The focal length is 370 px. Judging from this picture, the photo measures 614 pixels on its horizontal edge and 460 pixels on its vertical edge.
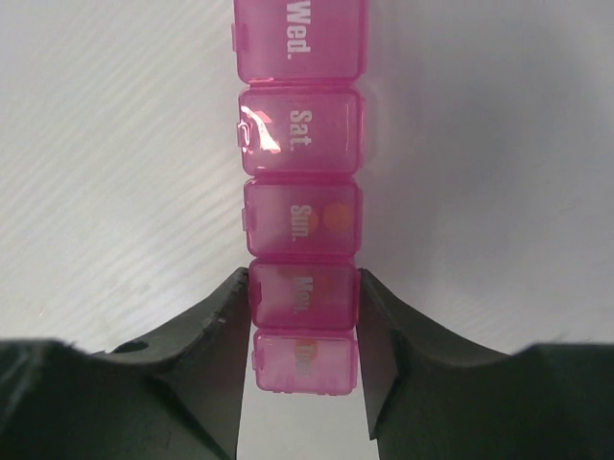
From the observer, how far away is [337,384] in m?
0.14

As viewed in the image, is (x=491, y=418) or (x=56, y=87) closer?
(x=491, y=418)

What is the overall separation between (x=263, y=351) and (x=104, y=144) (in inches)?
4.32

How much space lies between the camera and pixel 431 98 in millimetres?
132

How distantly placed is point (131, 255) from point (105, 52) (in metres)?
0.09

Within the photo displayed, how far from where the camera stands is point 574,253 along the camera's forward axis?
0.464 feet

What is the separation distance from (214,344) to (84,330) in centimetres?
14.7

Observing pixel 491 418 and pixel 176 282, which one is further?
pixel 176 282

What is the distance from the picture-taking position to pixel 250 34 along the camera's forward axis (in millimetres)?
113

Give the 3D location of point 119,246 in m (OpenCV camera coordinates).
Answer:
(-0.089, 0.007, 0.174)

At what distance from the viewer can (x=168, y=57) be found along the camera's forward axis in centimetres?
14.2

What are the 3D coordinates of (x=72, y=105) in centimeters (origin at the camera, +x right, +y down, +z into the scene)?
(-9.9, -5.3, 15.4)

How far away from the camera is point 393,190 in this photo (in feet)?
0.47

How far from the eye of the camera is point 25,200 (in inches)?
6.85

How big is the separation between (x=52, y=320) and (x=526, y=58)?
245mm

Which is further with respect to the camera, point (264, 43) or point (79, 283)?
point (79, 283)

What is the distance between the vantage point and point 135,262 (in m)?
0.17

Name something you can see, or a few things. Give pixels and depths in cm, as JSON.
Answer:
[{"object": "pink pill organiser", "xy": [302, 129], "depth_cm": 11.9}]
